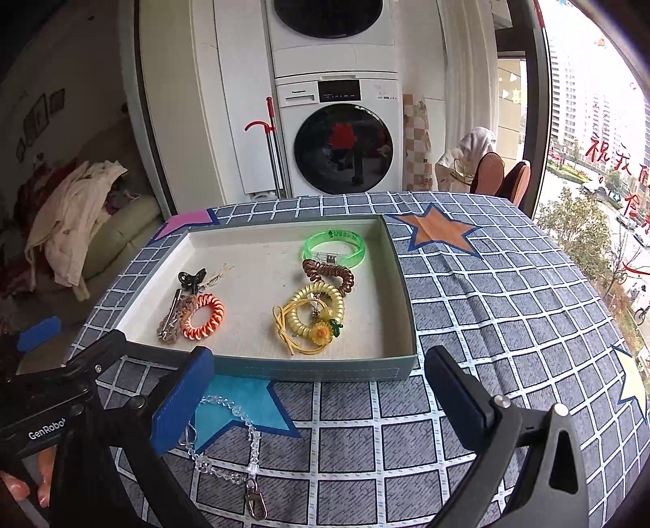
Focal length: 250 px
Compared with the blue-grey checked cloth at x=487, y=325, is the surface at x=461, y=254 farther from the camera? -> yes
Need to know the nearer one: the surface at x=328, y=81 or the sunflower charm at x=315, y=312. -> the sunflower charm at x=315, y=312
What depth would a depth sensor at the camera report for the shallow grey-green box at x=308, y=370? -> about 16.8 centimeters
The surface at x=327, y=425 — depth? -> about 15.4 centimeters
Tell me: the surface at x=518, y=364 or the surface at x=441, y=100, which is nearer the camera? -> the surface at x=518, y=364
